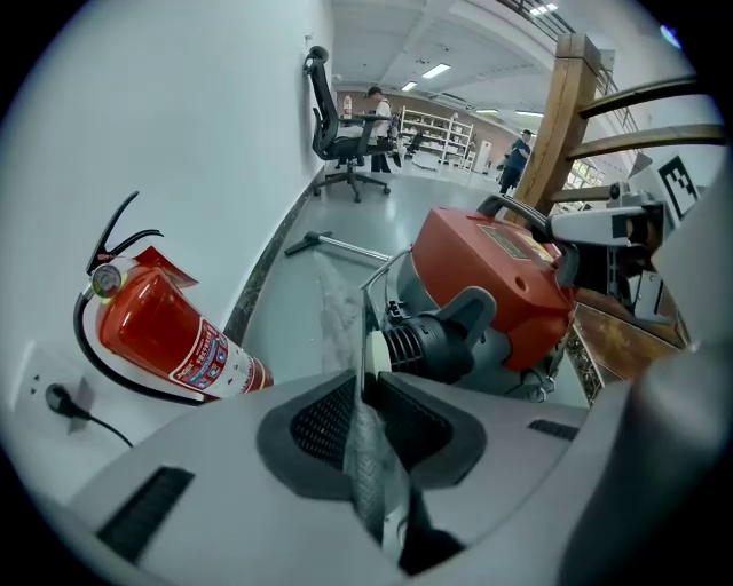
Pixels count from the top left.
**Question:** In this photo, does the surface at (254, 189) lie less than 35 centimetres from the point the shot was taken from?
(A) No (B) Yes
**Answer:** (A)

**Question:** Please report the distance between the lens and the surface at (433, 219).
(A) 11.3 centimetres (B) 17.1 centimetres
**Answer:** (B)

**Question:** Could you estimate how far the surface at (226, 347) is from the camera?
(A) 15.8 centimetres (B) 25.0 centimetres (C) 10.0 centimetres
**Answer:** (B)

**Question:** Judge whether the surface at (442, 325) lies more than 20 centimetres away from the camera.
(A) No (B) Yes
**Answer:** (A)

